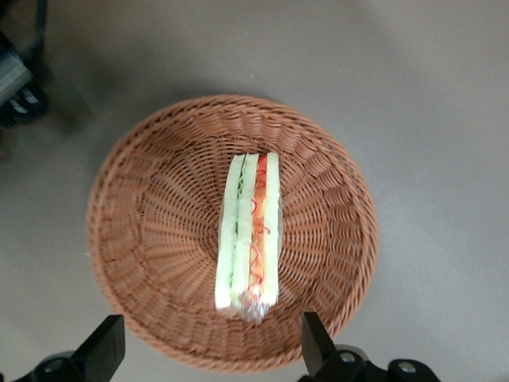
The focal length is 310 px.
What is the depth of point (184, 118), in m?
0.293
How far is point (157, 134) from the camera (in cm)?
29.8
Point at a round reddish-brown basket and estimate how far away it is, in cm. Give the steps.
Position in the image: (156, 196)
Edge pixels: (87, 233), (376, 233)
Apparent span = 376 - 87 = 289 px
True span ≈ 29.1 cm
Depth = focal length · true span / apparent span = 310 · 29.1 / 289 = 31.2 cm
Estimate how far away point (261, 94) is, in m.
0.332
